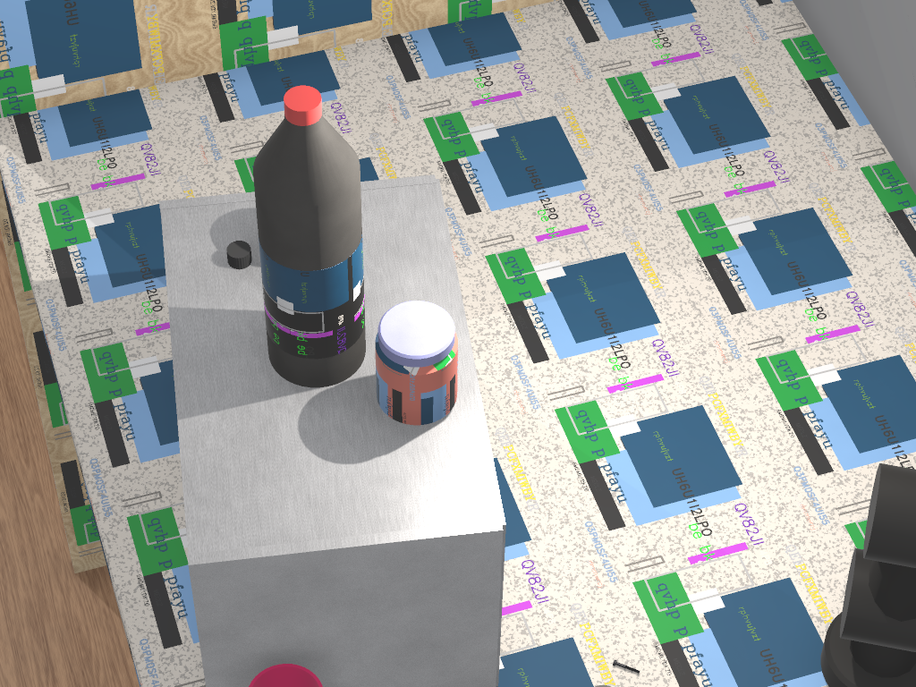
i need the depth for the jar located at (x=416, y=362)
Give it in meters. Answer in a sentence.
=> That's 1.88 m.
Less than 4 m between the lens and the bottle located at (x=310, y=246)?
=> yes
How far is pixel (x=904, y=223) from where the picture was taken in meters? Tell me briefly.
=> About 2.47 m.
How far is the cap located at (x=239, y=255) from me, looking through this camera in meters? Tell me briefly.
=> Somewhere near 2.05 m.
